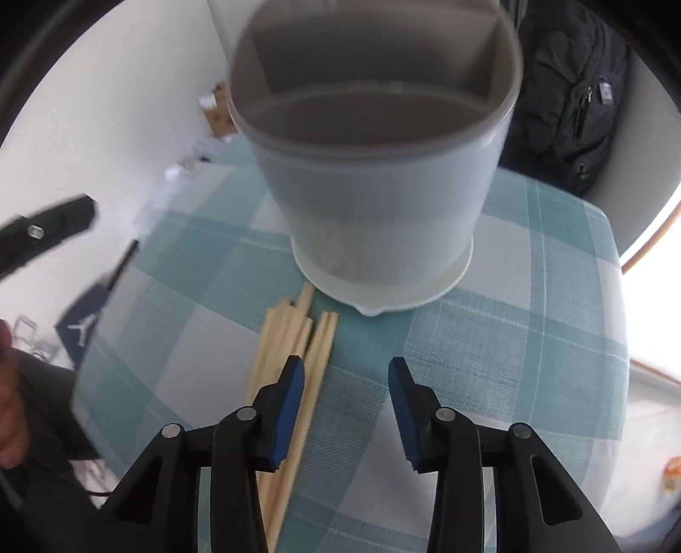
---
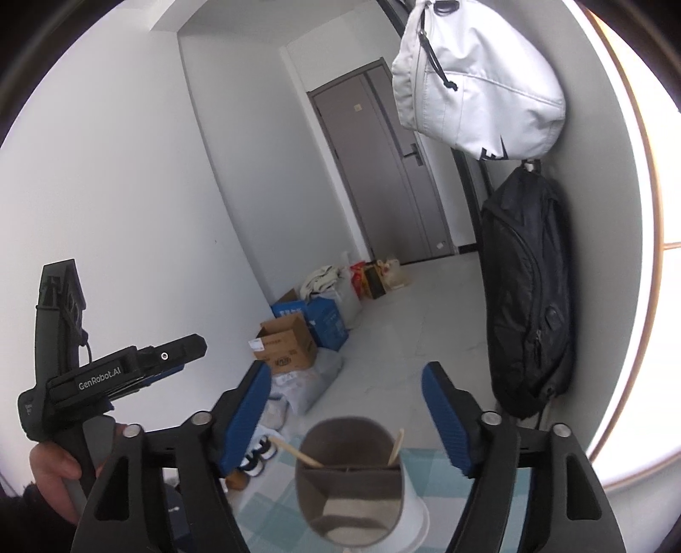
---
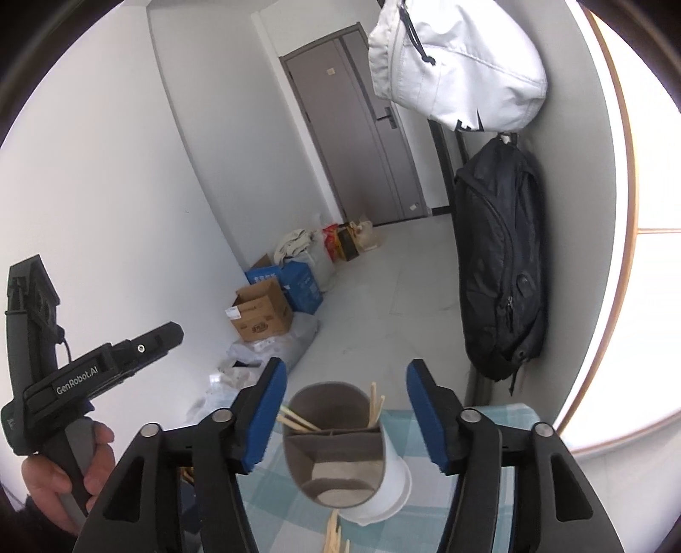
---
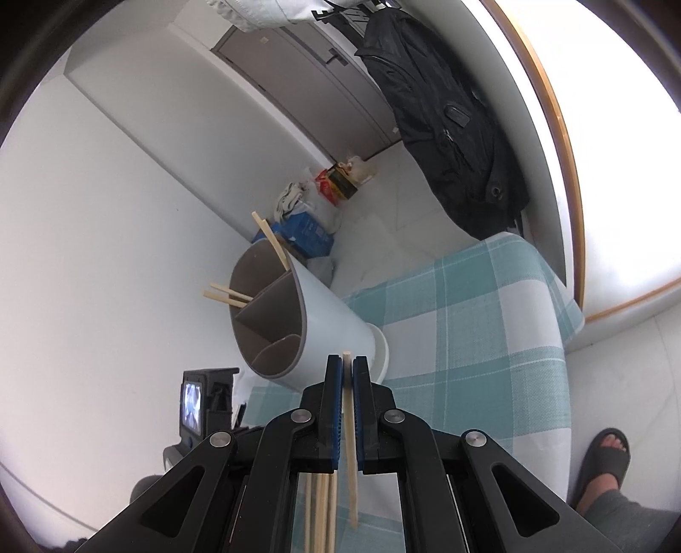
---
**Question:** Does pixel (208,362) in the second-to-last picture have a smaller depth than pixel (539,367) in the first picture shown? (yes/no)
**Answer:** no

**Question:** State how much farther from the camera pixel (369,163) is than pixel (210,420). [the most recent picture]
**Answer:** 200.3 cm

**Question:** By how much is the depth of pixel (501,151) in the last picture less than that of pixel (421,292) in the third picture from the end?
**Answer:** 154.0 cm

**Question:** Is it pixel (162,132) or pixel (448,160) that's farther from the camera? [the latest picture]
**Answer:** pixel (162,132)

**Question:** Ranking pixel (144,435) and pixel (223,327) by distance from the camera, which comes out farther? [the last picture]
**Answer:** pixel (223,327)

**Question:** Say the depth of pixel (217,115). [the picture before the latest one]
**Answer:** 121.1 cm

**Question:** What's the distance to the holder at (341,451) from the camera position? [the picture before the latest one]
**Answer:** 24.7 cm

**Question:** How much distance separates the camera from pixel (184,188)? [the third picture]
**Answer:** 103.0 cm

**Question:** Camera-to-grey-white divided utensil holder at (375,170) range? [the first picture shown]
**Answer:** 6.7 cm

